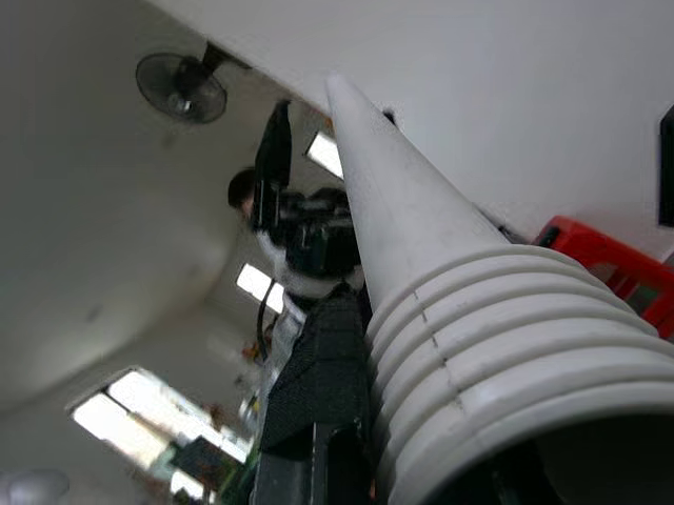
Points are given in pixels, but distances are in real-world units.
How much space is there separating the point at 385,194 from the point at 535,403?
0.226ft

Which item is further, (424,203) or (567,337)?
(424,203)

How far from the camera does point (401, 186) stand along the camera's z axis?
118mm

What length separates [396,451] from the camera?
6.9cm

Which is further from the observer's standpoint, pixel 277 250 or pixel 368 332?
pixel 277 250

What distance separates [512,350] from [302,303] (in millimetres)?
242

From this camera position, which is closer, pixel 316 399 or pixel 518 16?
pixel 316 399

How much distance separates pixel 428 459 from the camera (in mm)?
64

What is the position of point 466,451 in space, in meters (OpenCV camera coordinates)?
(0.019, 0.030, 0.063)

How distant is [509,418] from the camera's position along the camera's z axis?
0.06m

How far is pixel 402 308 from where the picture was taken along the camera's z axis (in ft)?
0.24

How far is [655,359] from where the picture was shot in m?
0.07

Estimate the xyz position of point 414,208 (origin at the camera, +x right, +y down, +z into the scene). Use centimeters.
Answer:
(1.9, -1.0, 10.7)

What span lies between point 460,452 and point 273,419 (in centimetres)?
2.9

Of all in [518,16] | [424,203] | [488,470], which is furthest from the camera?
[518,16]

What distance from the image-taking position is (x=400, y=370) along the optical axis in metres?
0.07

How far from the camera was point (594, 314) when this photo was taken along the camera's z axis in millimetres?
75

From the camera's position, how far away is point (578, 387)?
0.205ft

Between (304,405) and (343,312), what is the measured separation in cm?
2.0

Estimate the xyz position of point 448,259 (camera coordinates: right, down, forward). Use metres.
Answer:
(0.019, 0.002, 0.074)

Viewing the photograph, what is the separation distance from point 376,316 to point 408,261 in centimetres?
1.8

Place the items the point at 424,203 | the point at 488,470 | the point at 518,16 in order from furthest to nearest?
the point at 518,16 → the point at 424,203 → the point at 488,470

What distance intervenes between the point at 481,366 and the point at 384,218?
5.0cm
